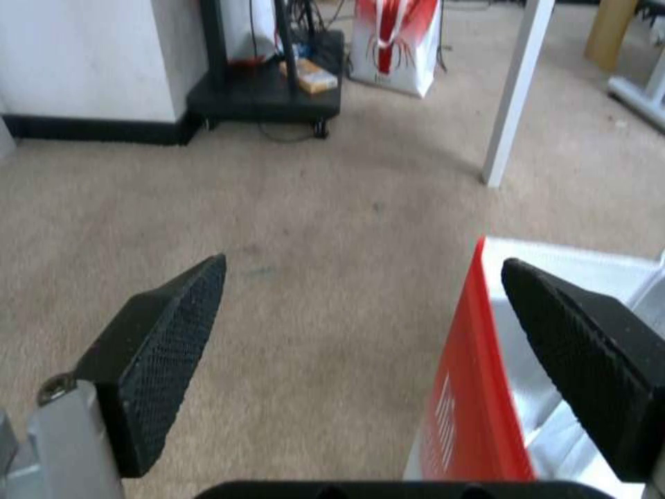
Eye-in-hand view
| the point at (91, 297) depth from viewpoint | 54.2 centimeters |
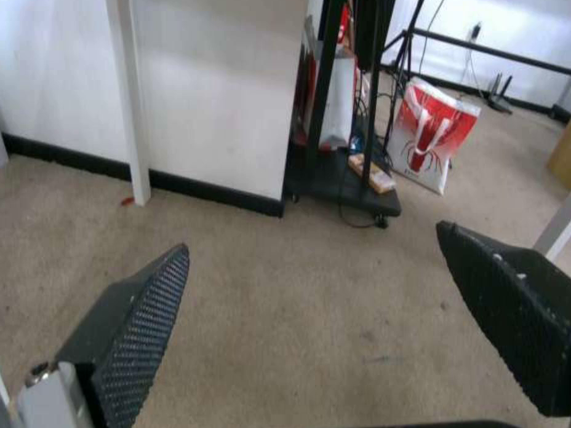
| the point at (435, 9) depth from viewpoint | 247.2 centimeters |
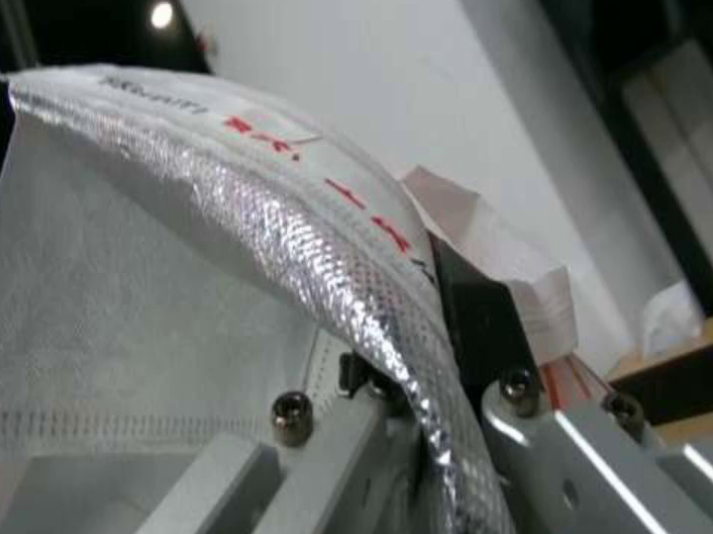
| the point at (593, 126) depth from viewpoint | 94.6 centimeters |
